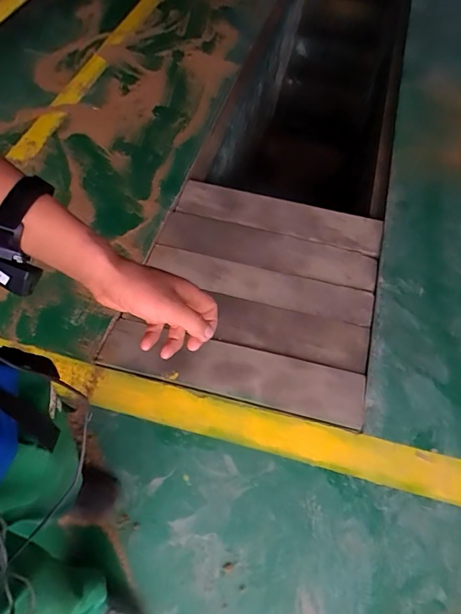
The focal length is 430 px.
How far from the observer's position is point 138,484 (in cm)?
121.3

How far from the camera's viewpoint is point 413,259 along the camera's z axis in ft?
5.25

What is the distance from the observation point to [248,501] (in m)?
1.20

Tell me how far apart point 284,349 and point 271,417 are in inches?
9.82

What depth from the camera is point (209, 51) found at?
2.14 m

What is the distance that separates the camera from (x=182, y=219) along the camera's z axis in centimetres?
177.5

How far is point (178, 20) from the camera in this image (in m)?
2.29

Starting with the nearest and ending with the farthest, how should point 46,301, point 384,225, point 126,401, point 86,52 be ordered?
point 126,401, point 46,301, point 384,225, point 86,52

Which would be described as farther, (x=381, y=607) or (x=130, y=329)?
(x=130, y=329)

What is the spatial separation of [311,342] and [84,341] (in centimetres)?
76.5

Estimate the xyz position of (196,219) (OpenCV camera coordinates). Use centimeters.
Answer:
(-14.0, -36.3, 176.9)

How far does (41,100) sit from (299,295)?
5.174 feet

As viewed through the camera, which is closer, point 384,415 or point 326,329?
point 384,415

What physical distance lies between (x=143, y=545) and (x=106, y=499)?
0.16m

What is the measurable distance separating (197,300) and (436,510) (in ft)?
3.67

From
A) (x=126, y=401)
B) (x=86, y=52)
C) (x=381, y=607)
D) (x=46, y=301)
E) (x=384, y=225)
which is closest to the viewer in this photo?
(x=381, y=607)

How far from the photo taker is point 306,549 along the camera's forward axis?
1.13 meters

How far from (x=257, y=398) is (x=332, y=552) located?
1.517 feet

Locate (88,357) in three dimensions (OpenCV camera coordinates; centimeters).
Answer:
(-46.4, 16.7, 140.3)

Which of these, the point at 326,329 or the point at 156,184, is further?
the point at 156,184

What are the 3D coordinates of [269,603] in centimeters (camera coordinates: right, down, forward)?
(9.9, 74.4, 107.5)

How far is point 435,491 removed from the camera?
4.024 ft

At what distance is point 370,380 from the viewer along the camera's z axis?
1395 millimetres
